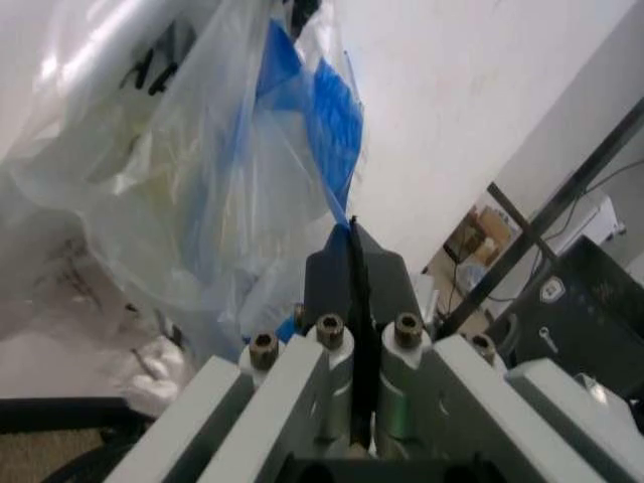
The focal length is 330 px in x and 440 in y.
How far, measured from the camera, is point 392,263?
11.7cm

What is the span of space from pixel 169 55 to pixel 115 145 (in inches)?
2.94

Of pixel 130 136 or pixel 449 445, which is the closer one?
pixel 449 445

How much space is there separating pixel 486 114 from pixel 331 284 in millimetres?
495

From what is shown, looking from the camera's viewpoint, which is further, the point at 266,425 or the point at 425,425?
the point at 425,425

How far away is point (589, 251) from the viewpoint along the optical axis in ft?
2.032

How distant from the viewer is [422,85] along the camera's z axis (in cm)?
42.2

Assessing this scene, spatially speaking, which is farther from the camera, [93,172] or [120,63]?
[93,172]

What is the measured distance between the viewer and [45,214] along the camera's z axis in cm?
25.2

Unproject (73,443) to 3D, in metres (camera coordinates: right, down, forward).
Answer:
(-0.360, 0.221, 0.473)

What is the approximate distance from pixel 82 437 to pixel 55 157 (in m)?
0.411

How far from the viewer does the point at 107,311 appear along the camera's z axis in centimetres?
36.7

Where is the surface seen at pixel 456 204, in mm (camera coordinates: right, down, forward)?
(251, -51, 601)

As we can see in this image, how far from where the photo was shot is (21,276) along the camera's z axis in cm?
29.4

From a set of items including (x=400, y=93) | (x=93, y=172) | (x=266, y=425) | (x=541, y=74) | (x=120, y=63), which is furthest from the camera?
(x=541, y=74)

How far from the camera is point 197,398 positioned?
0.068 m

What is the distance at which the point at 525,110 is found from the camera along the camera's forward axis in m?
0.540

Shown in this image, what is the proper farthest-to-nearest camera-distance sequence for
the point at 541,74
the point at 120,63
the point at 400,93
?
the point at 541,74, the point at 400,93, the point at 120,63

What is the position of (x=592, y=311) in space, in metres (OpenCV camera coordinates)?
(0.493, 0.095, 0.588)

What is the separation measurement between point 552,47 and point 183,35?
0.517m

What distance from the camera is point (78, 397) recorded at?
457 millimetres

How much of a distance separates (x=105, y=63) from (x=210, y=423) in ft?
0.625

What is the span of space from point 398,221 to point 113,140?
16.47 inches
